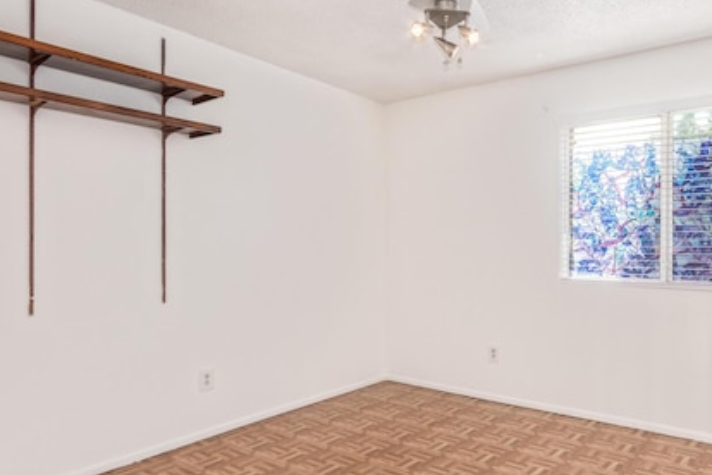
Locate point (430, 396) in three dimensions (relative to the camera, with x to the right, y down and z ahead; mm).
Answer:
(616, 1289, 4242)

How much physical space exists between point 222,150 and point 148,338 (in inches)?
49.0

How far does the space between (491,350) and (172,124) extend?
108 inches

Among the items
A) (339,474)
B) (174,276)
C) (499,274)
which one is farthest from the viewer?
(499,274)

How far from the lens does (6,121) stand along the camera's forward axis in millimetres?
2755

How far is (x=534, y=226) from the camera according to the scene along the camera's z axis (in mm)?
3860

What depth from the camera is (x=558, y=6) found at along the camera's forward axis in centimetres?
275

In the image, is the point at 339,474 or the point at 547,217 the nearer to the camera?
the point at 339,474

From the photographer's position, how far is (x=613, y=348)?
135 inches

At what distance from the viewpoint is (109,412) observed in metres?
3.05

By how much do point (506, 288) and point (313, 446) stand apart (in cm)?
183

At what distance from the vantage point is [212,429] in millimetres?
3516

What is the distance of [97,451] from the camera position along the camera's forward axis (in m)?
3.00

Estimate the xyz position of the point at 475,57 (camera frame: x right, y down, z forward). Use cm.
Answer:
(82, -121, 357)

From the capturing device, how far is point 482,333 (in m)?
4.16

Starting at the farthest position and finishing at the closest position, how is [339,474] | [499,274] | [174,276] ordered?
[499,274], [174,276], [339,474]

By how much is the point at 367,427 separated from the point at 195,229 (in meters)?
1.69

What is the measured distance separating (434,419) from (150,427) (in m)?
1.79

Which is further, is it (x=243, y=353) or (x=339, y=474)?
(x=243, y=353)

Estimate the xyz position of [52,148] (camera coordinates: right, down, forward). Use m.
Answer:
(-1.49, -0.44, 2.89)

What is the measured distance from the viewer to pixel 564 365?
366cm

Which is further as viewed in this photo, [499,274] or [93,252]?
[499,274]

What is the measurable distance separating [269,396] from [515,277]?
2.00m
